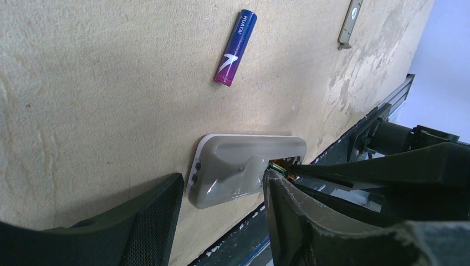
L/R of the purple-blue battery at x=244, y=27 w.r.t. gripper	right
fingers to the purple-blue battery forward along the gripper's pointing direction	2.1 inches
